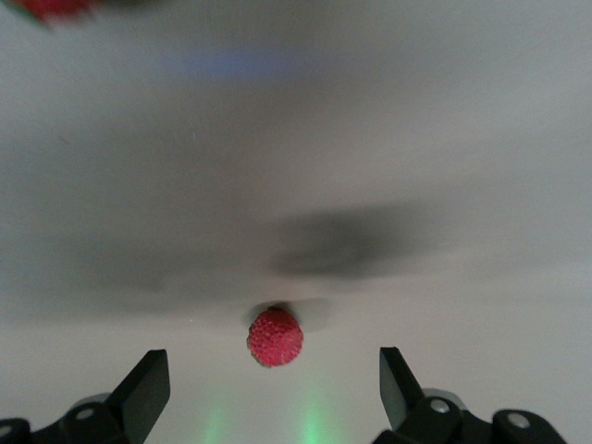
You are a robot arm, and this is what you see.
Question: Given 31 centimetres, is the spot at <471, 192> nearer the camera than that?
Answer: Yes

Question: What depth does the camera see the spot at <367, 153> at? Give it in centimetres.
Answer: Around 14.3 centimetres.

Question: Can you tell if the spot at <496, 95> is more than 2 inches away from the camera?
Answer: Yes

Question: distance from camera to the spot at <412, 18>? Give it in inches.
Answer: Close to 4.4 inches.

